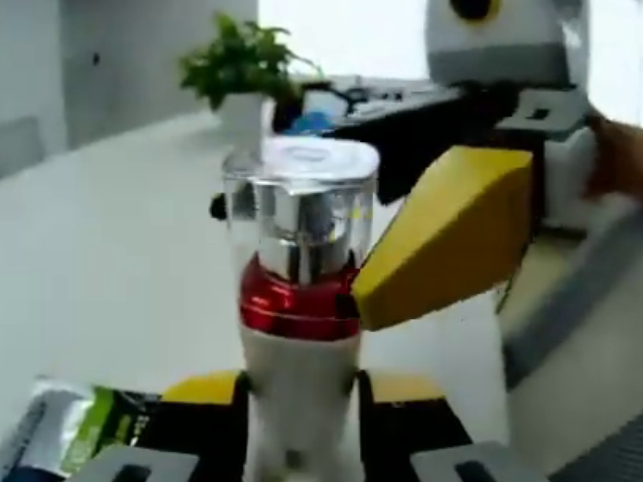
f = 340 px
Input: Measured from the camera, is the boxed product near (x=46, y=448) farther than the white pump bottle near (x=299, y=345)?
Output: Yes.
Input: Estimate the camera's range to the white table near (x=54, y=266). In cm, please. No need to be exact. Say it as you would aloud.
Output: Thirty-one centimetres.
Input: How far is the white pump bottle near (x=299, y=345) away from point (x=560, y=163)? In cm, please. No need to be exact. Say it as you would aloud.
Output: Eight centimetres.
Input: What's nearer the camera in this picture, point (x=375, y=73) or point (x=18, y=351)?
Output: Point (x=18, y=351).
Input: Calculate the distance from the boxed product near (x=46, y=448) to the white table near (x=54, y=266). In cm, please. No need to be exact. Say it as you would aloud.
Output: Twenty-five centimetres.
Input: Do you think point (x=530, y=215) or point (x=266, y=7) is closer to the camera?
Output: Point (x=530, y=215).
